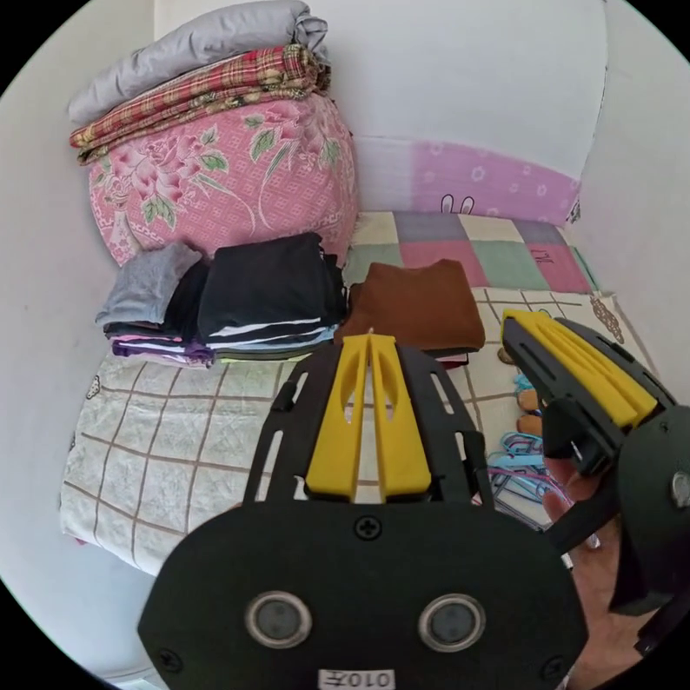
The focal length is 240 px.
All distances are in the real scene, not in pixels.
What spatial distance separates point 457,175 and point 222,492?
6.003 feet

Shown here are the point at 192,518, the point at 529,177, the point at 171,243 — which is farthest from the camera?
the point at 529,177

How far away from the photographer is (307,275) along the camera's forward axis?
59.5cm

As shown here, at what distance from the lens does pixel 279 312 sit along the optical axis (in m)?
0.565

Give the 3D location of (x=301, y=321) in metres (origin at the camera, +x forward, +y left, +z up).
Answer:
(0.583, 0.107, 0.057)

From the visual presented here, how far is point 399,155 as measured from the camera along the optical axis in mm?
1092

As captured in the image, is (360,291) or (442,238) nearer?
(360,291)

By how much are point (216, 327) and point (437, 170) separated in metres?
1.406

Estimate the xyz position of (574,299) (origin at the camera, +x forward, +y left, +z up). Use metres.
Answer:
(0.903, -1.202, 0.236)

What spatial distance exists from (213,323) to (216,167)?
0.520 m

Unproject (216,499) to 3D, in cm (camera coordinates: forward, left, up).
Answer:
(55.9, 36.9, -43.6)

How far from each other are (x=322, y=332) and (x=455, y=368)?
0.454 m

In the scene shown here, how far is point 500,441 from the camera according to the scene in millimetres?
590

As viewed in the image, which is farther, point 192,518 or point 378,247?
point 378,247

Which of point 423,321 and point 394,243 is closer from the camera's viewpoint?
point 423,321

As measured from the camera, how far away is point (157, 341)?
695 mm

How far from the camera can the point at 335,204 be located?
0.792 meters

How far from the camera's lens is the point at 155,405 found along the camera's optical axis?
745mm

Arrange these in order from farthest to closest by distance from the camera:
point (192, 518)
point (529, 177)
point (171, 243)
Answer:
point (529, 177), point (171, 243), point (192, 518)

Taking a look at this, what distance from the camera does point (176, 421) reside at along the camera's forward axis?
27.87 inches

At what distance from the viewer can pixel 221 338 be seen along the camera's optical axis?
2.059ft

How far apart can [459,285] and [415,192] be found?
3.096 ft

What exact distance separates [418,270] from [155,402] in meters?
1.055
